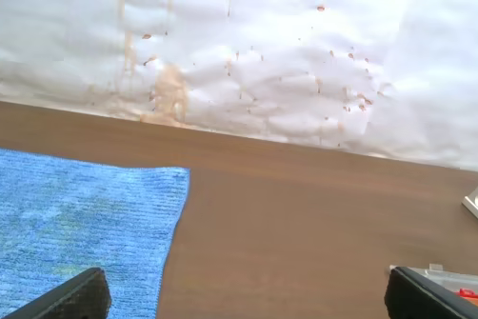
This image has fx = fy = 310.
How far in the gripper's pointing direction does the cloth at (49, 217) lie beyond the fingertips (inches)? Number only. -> 7.8
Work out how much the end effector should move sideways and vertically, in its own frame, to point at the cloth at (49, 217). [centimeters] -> left: 22.6, then down: 12.4
